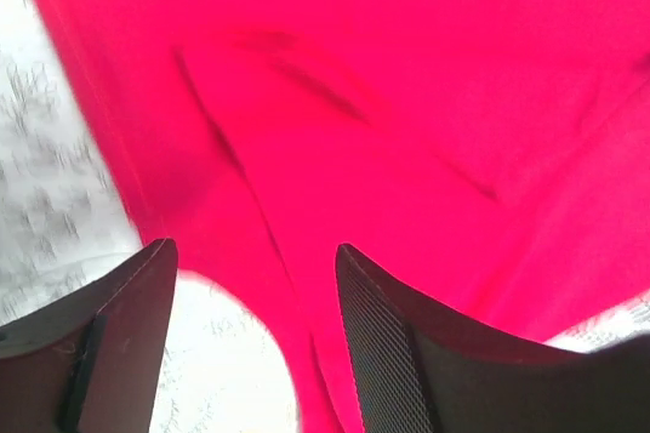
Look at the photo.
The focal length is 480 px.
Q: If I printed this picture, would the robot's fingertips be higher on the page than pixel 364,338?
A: yes
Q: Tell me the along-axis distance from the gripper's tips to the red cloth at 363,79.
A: 9cm
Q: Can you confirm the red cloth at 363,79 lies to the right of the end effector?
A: yes
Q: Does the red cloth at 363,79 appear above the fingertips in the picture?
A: yes
